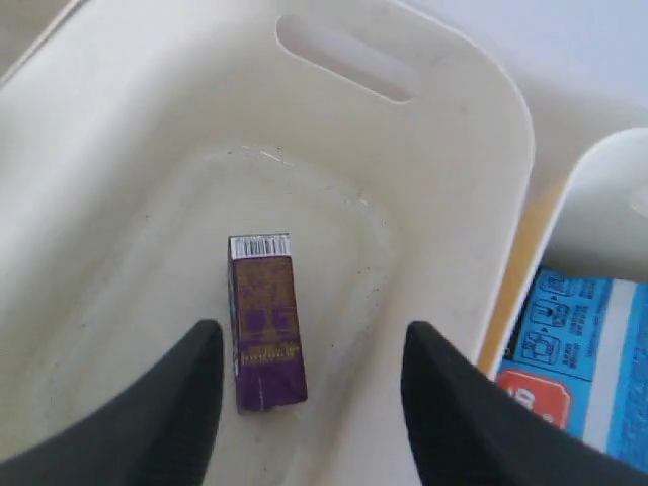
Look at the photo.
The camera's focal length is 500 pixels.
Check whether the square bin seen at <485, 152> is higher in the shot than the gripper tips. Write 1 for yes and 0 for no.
1.

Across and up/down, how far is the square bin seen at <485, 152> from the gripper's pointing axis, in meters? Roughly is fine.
0.07m to the right / 0.03m up.

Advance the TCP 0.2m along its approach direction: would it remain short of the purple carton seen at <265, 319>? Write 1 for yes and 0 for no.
0

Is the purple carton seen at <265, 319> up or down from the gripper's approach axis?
Down.

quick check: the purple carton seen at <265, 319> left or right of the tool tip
Left.

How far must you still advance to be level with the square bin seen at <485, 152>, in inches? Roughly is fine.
Roughly 4in.

